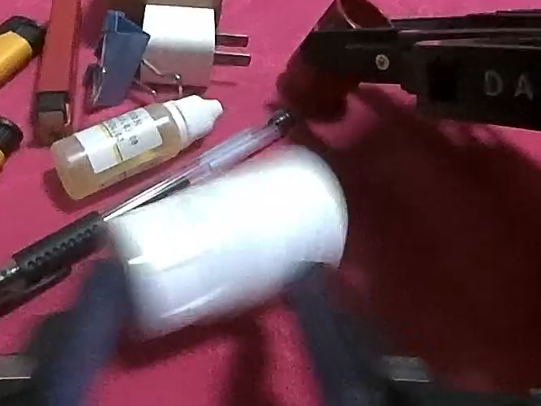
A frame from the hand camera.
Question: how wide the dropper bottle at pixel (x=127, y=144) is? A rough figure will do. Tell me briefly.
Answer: 2cm or so.

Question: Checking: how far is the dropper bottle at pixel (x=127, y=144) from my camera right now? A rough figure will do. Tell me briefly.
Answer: Maybe 16cm.

